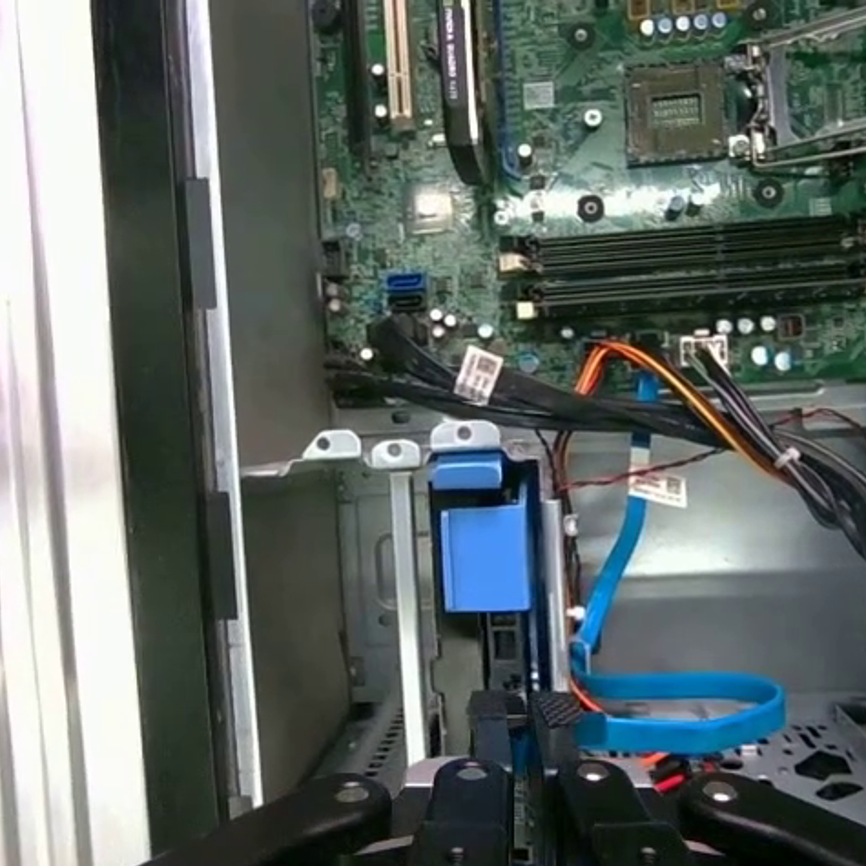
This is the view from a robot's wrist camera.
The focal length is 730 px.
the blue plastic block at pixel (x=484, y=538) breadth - 0.022 metres
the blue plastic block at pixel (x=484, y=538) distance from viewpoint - 0.181 metres
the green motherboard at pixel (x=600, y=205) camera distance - 0.311 metres
